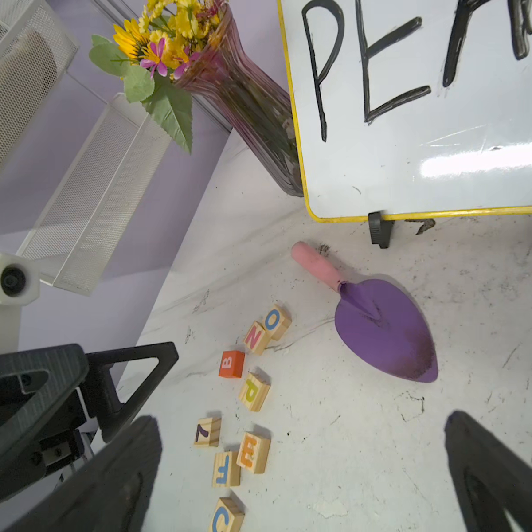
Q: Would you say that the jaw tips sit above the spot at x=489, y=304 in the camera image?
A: no
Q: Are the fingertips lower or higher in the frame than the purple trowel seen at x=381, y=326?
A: lower
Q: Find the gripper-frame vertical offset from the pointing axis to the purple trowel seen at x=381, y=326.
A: down: 0.084 m
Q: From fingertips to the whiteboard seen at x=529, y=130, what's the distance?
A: 0.256 m
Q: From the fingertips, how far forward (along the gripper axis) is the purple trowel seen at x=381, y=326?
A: 0.158 m
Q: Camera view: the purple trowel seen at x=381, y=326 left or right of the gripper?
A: right
